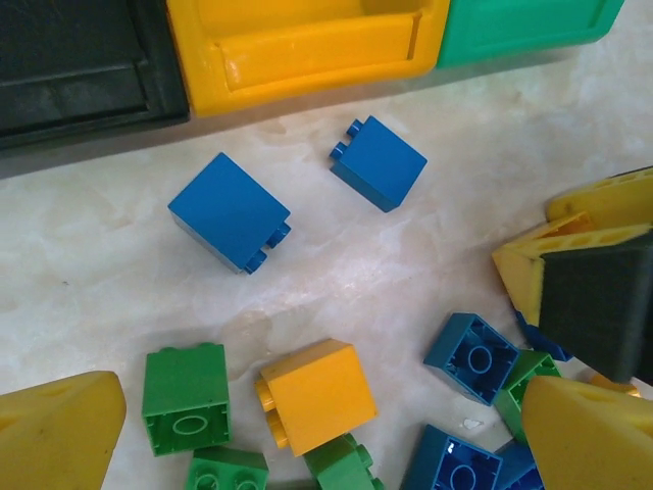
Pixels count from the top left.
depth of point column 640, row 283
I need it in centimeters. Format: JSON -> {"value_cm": 13.6}
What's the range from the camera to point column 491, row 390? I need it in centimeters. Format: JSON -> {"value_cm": 19.4}
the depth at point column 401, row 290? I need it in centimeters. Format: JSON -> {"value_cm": 21.1}
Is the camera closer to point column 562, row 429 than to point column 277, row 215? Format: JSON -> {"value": true}
